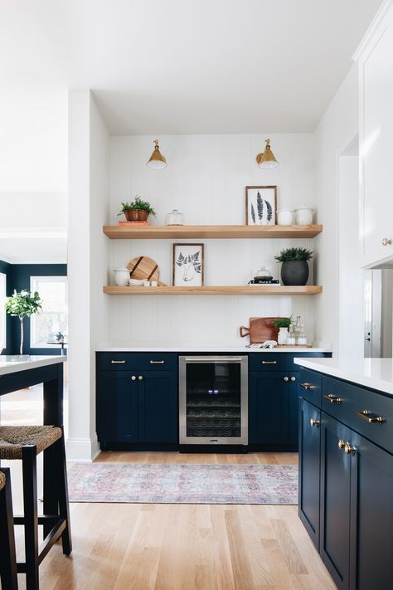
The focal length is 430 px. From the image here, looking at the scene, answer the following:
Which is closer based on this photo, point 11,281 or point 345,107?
point 345,107

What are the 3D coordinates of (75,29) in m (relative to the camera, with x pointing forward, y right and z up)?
(2.73, -0.76, 1.66)

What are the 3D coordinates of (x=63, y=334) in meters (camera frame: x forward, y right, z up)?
(9.59, -2.93, -0.86)

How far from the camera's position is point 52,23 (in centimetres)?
266

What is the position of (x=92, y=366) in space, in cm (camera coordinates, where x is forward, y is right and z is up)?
(344, -82, -56)

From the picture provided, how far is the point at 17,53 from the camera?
296 cm

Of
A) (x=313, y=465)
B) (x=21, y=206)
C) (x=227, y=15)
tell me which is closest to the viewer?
(x=313, y=465)

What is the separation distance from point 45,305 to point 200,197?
6712 mm

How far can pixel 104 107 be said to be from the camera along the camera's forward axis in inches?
145

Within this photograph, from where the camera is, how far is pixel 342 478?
60.7 inches

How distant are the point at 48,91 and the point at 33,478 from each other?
303cm

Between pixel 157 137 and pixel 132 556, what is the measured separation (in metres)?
3.53

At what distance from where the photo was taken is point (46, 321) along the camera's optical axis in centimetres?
983

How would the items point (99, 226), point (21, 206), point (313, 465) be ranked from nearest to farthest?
point (313, 465), point (99, 226), point (21, 206)

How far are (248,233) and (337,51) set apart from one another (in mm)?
1528

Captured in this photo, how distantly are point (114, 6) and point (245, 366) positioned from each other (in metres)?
2.60

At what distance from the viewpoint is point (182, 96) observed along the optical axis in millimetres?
3508

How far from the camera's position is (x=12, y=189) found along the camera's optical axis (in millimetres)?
5910

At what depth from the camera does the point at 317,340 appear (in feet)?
12.9

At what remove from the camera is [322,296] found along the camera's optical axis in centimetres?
380

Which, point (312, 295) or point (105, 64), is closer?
point (105, 64)

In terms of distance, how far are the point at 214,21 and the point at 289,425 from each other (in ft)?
9.51

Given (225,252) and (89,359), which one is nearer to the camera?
(89,359)
